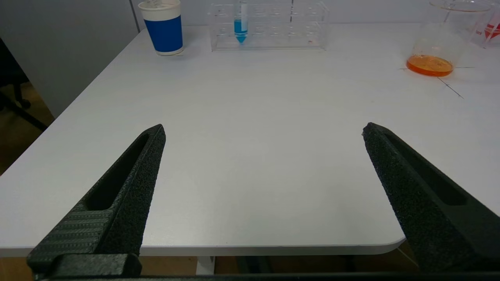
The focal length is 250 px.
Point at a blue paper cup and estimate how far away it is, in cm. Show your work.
Location: (162, 16)
Edge pixels: (147, 28), (181, 26)
Apparent size = sqrt((181 - 147)^2 + (28 - 26)^2) = 34 px
Actual size ≈ 6.5 cm
Depth = focal length * actual size / apparent size = 250 * 6.5 / 34 = 47.8 cm
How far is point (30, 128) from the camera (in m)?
1.655
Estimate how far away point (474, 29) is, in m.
0.381
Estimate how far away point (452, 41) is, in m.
0.396
